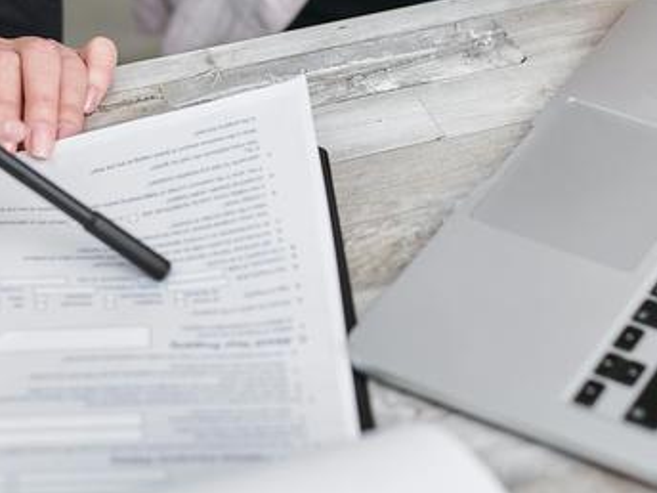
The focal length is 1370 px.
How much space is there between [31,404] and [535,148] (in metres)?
0.32

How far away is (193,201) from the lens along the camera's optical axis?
0.72 m

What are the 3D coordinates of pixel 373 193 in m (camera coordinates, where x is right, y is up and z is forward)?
(0.02, 0.03, 0.75)

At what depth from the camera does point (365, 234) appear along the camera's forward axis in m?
0.72

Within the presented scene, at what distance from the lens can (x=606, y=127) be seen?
2.54 feet

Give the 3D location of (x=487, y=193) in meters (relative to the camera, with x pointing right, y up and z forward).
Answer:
(0.08, 0.03, 0.73)

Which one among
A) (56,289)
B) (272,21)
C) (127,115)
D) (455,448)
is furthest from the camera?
(272,21)

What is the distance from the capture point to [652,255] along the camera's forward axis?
0.69 m

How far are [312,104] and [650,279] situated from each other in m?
0.24

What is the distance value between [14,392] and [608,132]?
1.18 feet

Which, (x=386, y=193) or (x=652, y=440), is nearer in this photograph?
(x=652, y=440)

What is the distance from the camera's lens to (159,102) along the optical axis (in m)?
0.81

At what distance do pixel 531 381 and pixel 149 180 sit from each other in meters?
0.23

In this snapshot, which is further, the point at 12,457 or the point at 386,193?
the point at 386,193

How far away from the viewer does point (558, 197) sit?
2.38 ft

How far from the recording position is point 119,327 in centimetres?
65

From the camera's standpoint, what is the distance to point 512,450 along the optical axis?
2.03ft

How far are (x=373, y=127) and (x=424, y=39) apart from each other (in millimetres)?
96

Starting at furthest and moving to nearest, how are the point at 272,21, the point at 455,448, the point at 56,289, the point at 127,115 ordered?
the point at 272,21 > the point at 127,115 > the point at 56,289 > the point at 455,448

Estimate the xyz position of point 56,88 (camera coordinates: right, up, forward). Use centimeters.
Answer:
(-16, 9, 78)

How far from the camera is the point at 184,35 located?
1.26 meters

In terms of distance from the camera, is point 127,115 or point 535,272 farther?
point 127,115

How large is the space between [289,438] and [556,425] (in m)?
0.12
